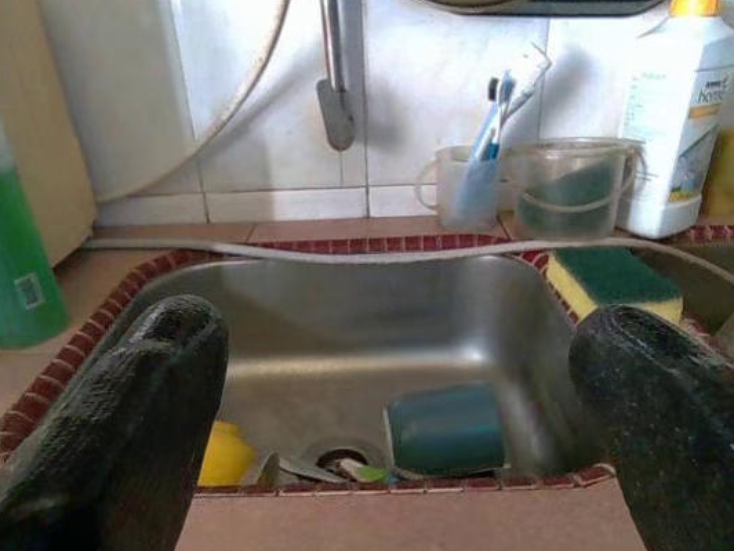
### The beige appliance @ (13, 84) or the tap @ (333, 57), farther from camera?
[A] the tap
[B] the beige appliance
[A]

### The surface at (186, 93) or the white bottle @ (685, 105), farther from camera?
[A] the surface at (186, 93)
[B] the white bottle @ (685, 105)
[A]

### The hose @ (331, 257) or the teal cup @ (447, 428), farther from camera?
[A] the teal cup
[B] the hose
[B]

### Between the hose @ (331, 257) and the beige appliance @ (13, 84), what's the distance?
[A] 12.5 centimeters
[B] 49.6 centimeters
[C] 31.3 centimeters
[D] 19.8 centimeters
[C]

### Which would the camera see as farther away: the surface at (319, 10) or the surface at (337, 218)?
[A] the surface at (319, 10)
[B] the surface at (337, 218)
[B]

### Estimate the distance that separates the teal cup @ (447, 428) and the surface at (573, 62).
[A] 60.0 centimeters
[B] 39.2 centimeters
[B]

### Is the surface at (257, 249) at less than 40 centimeters from the camera?
[A] Yes
[B] No
[B]

